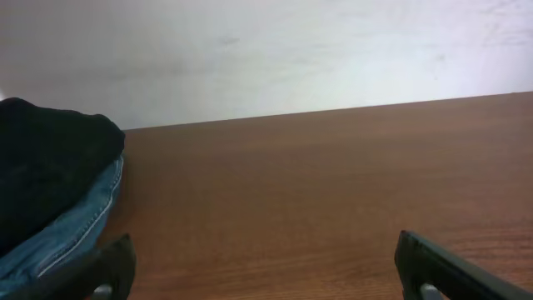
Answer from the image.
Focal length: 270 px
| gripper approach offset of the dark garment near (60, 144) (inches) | 9.3 |
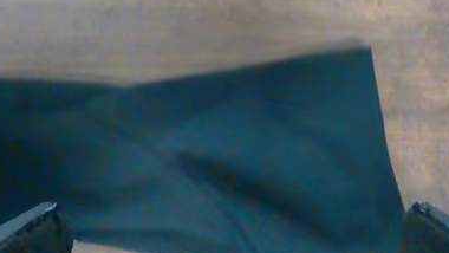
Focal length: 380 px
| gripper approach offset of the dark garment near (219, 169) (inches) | 4.8 |
